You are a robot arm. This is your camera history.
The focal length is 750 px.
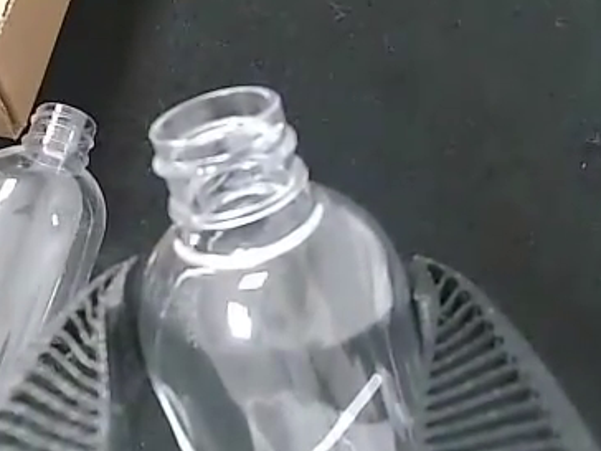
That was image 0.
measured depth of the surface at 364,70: 26 centimetres
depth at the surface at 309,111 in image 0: 26 centimetres
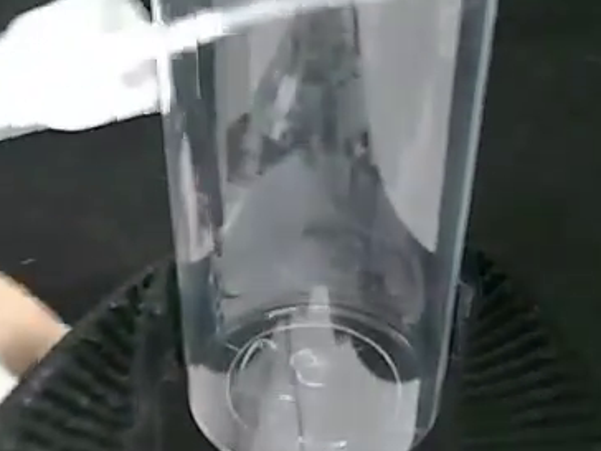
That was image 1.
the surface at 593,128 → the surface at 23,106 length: 11 centimetres
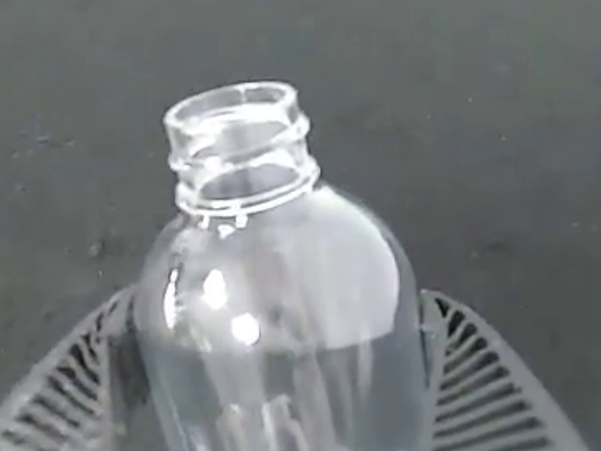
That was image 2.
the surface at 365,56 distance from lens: 30 centimetres
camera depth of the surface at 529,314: 25 centimetres
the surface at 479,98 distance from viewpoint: 29 centimetres
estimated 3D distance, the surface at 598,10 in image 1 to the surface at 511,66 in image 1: 2 centimetres
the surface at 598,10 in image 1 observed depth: 14 centimetres
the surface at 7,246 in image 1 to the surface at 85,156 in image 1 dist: 3 centimetres
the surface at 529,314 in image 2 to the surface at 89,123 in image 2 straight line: 18 centimetres
